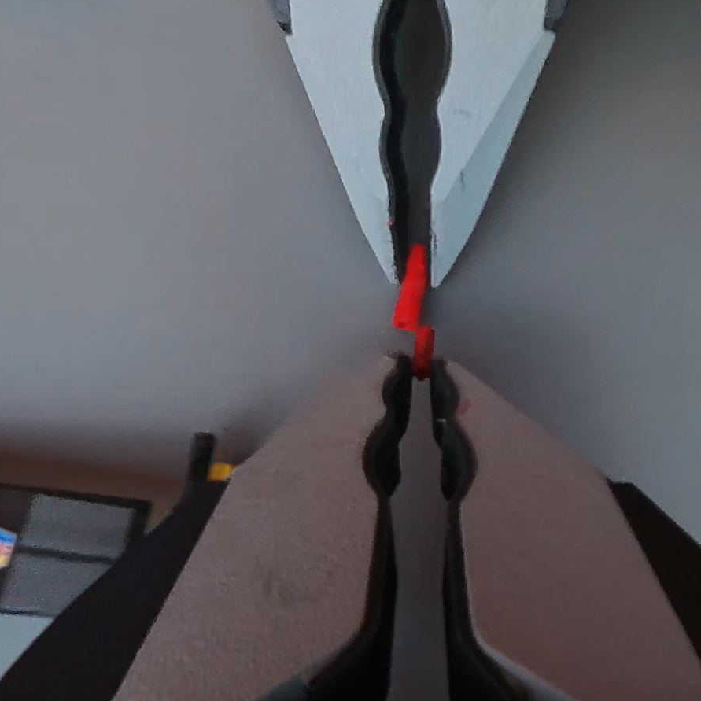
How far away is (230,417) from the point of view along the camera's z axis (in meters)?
0.16

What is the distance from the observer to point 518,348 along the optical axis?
0.18m

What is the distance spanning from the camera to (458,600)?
0.240 feet

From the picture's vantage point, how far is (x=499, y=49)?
0.482 ft

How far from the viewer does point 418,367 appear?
0.14 m

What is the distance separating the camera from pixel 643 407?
0.580 feet

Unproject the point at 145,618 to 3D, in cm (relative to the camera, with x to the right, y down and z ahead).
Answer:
(-2.3, 3.2, 7.4)

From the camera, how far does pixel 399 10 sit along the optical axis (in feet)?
0.53

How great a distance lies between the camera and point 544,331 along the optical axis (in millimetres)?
183

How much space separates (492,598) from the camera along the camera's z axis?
7.2cm
